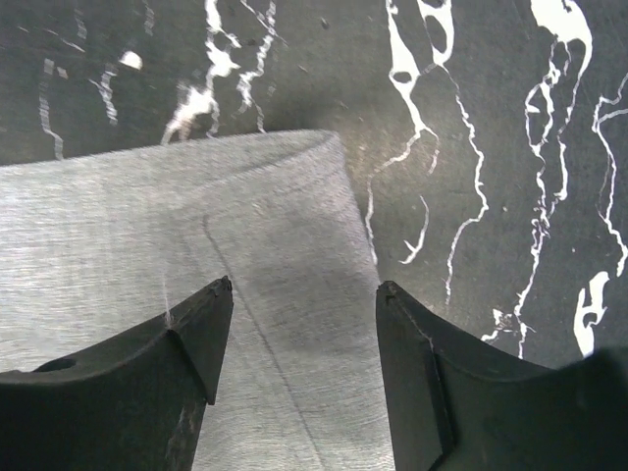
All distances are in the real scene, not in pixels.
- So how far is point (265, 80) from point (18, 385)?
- 132mm
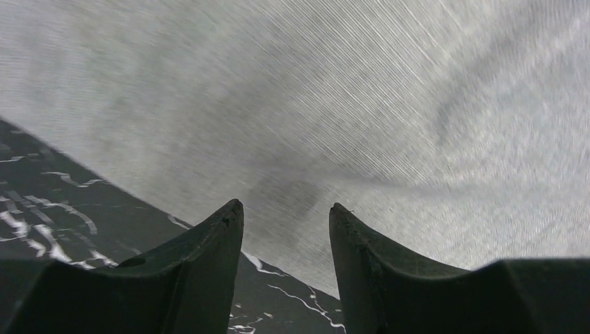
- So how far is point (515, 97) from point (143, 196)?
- 195mm
